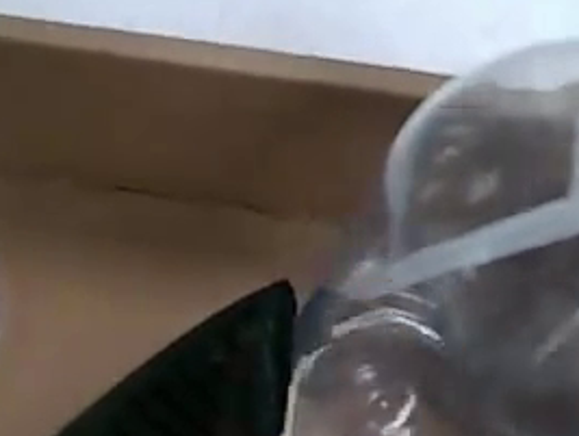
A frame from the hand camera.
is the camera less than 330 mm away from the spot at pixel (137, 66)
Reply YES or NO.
YES

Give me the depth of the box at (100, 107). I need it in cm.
About 17.5 cm from the camera.

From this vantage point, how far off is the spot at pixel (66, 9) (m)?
0.228 m or so.

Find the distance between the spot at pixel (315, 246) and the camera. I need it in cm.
Around 20.8 cm.

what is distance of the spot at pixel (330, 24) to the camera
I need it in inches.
The depth is 8.7 in.

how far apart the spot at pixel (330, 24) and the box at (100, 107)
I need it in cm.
That's roughly 6.6 cm.

